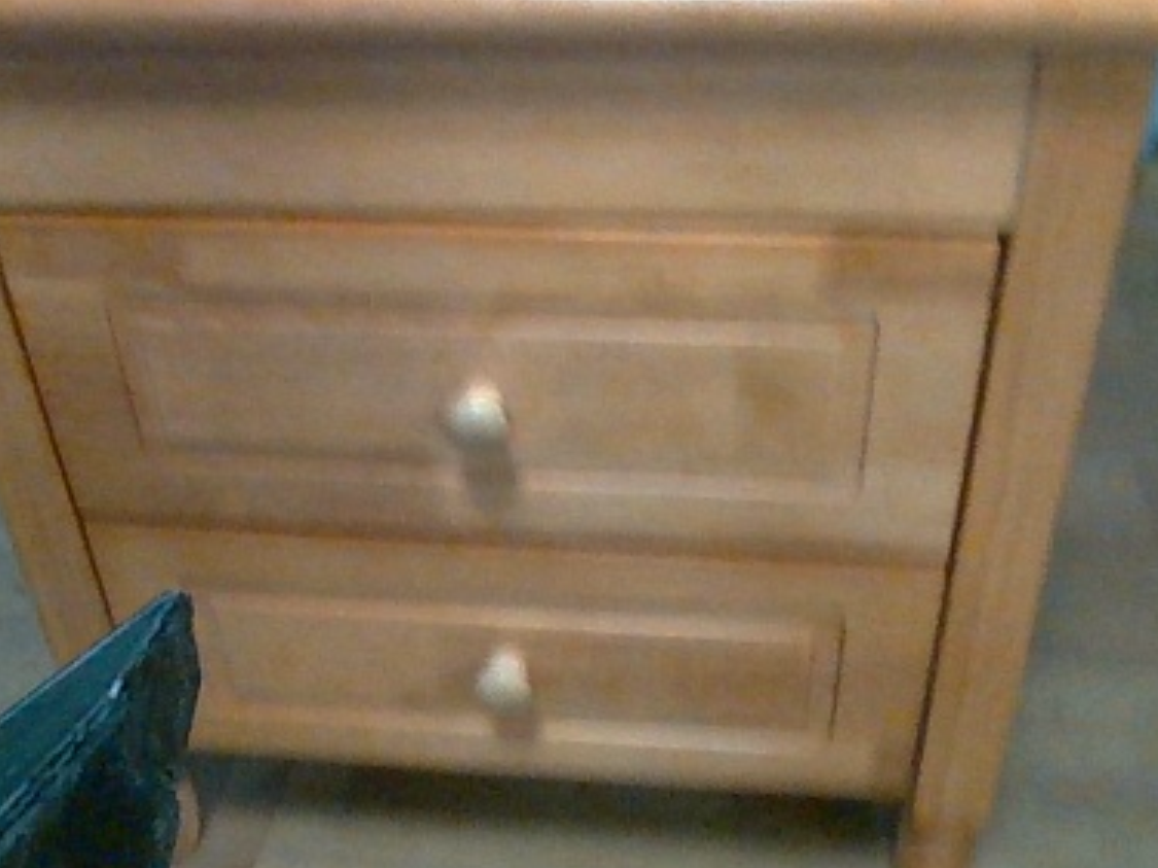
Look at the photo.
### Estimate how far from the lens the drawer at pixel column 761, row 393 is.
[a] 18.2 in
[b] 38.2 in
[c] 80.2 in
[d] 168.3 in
[a]

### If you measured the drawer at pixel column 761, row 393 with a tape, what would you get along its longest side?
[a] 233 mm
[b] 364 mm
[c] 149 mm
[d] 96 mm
[b]

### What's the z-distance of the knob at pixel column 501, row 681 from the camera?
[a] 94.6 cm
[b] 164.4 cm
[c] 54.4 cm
[c]

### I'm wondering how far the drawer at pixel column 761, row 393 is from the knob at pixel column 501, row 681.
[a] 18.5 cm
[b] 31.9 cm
[a]

